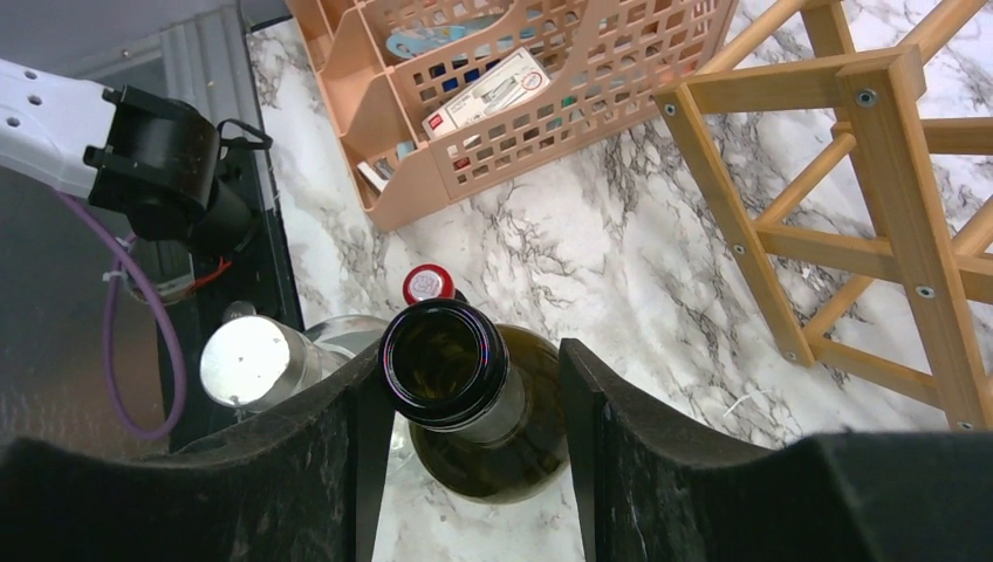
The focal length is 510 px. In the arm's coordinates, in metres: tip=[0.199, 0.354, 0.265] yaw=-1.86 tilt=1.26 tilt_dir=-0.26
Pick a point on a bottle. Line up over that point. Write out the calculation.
Bottle: pixel (505, 381)
Spot straight below the gripper: (481, 348)
Offset right in the image ~ 0.010 m
Offset up in the image ~ -0.016 m
Image right, in the arm's axes = (cos(yaw), sin(yaw)) = (cos(-1.86), sin(-1.86)) = (-0.285, -0.958)
Image up, in the arm's axes = (-sin(yaw), cos(yaw)) = (0.958, -0.285)
Move = offset right * image right + offset up * image up = 0.010 * (-0.285, -0.958) + (-0.016) * (0.958, -0.285) = (-0.018, -0.005) m
Target = tip + move = (0.199, 0.354) + (-0.018, -0.005) = (0.181, 0.349) m
Length of the move = sqrt((-0.018)**2 + (-0.005)**2) = 0.019 m
Lined up to begin with (within 0.02 m)? 0.019 < 0.02, so yes
